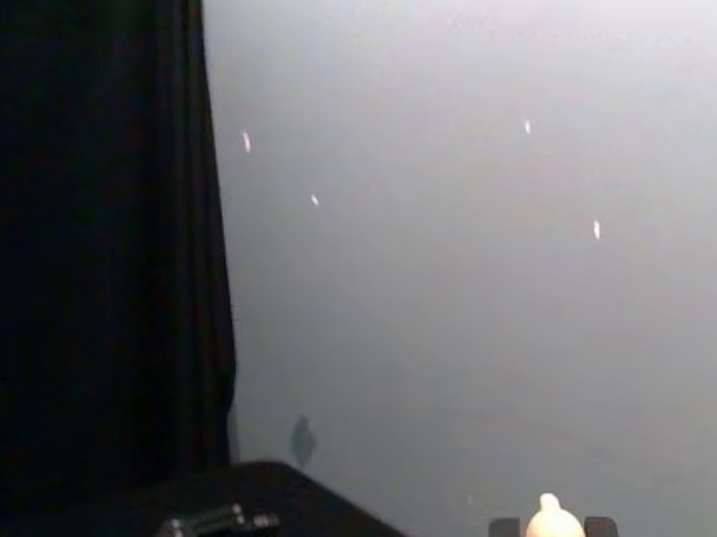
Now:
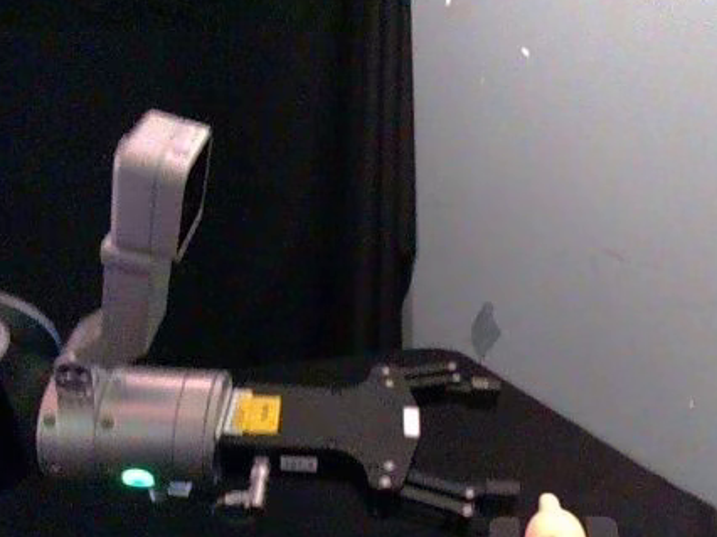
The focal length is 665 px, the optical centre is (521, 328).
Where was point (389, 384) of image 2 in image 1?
[178, 535]
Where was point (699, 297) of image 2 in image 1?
[464, 413]
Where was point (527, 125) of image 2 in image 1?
[323, 263]
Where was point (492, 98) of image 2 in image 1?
[292, 237]
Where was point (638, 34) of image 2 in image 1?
[400, 199]
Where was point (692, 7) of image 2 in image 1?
[436, 184]
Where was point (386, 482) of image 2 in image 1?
out of view
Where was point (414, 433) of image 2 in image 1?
out of view
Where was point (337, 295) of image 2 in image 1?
[158, 416]
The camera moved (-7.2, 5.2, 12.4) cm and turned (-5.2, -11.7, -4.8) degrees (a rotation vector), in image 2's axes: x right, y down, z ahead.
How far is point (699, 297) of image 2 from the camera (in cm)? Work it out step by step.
Same point in image 1: (464, 413)
Lens distortion: small
With the camera's turn undone = (464, 413) rotated by (5.2, 11.7, 4.8) degrees = (596, 353)
Disparity in x = 596 − 699 = -103 px
Pixels from centre = 596 − 521 = 75 px
Depth = (focal length × move right − pixels from centre × move ahead) ÷ disparity = (665 × (-7.2) − 75 × 12.4) ÷ (-103) = (-4788 − 930) ÷ (-103) = -5718 ÷ (-103) = 55.5 cm
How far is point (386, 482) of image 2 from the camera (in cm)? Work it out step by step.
Same point in image 1: out of view, so can't triangulate
Estimated depth ≈ 31.8 cm
